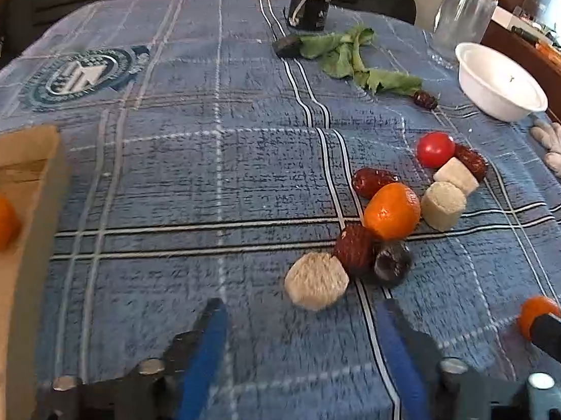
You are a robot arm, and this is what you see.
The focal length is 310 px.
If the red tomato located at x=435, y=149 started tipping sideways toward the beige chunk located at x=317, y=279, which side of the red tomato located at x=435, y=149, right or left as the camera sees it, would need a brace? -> Left.
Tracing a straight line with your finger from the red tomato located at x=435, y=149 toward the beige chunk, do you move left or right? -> Left.
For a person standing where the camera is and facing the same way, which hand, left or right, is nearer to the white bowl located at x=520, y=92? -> Right.
